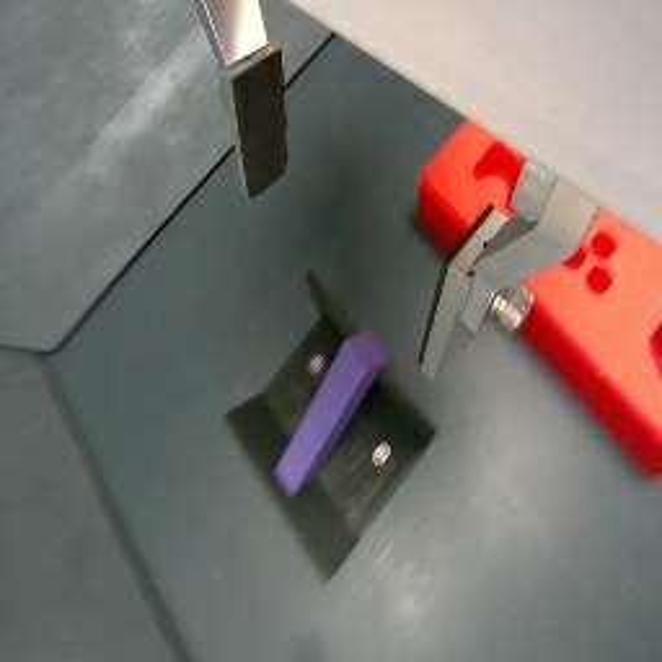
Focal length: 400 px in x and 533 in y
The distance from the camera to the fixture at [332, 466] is 319 mm.
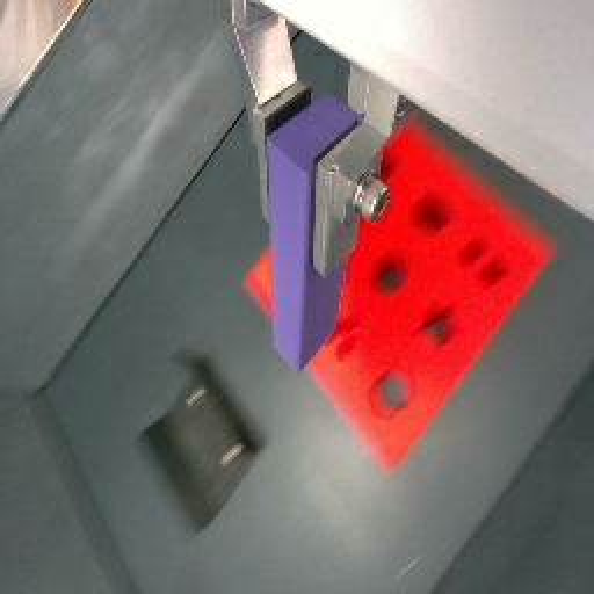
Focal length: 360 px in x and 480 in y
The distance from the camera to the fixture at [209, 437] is 464 mm.
